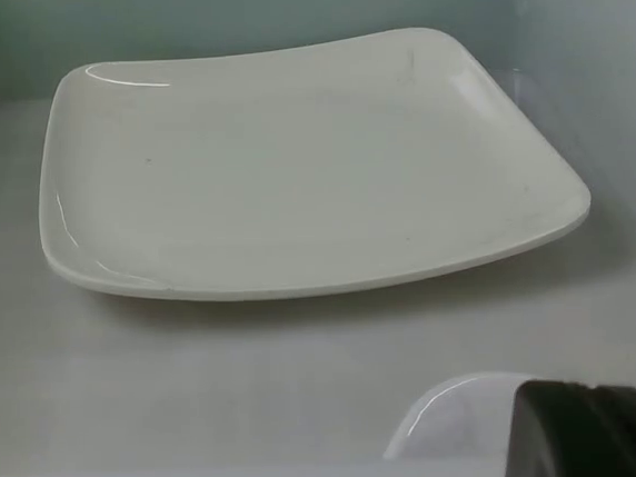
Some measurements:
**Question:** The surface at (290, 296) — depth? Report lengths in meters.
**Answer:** It's roughly 0.394 m from the lens.

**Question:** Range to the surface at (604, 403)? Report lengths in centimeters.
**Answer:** That's 11.2 cm.

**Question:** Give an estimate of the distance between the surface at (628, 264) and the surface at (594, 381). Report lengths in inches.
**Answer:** They're about 3.1 in apart.

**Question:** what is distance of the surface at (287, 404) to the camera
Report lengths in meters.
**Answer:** I'd say 0.369 m.

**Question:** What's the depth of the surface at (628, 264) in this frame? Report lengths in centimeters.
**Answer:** Depth: 43.9 cm.

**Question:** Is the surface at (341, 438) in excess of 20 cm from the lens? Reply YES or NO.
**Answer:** YES

